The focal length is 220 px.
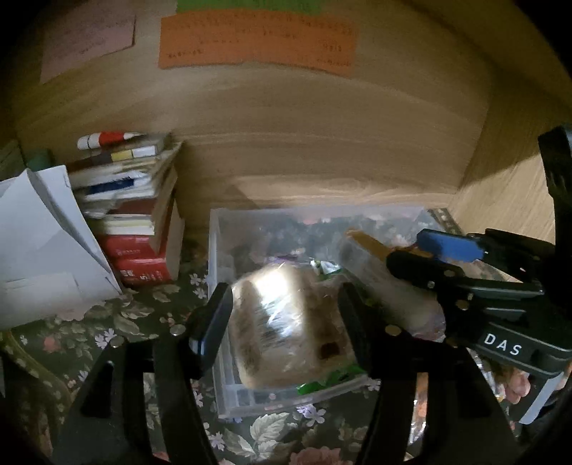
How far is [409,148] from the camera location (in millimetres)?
278

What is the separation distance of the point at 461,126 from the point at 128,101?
1.593 feet

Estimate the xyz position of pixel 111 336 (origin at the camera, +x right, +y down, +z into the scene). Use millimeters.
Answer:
(-144, 86, 123)

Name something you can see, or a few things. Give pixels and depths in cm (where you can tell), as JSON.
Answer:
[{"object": "orange paper strip", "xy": [257, 42]}, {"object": "wrapped bread pack", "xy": [286, 325], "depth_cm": 11.3}]

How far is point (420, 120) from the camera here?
0.247 meters

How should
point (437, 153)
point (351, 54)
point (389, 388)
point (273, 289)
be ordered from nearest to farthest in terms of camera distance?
point (389, 388) < point (273, 289) < point (351, 54) < point (437, 153)

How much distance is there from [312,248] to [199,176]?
0.552 feet

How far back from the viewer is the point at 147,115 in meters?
0.177

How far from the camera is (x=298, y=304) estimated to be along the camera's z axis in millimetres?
118

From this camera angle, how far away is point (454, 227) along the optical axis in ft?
1.166

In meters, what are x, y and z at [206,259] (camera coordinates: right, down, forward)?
(-0.093, 0.032, 0.248)

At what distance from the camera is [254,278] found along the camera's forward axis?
137 millimetres

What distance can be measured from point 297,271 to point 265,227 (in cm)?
9.1

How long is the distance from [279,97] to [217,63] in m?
0.076

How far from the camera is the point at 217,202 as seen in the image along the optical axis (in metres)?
0.277

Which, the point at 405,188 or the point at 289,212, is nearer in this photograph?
the point at 289,212

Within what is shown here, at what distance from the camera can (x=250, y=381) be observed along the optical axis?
0.104m

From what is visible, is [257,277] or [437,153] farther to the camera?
[437,153]
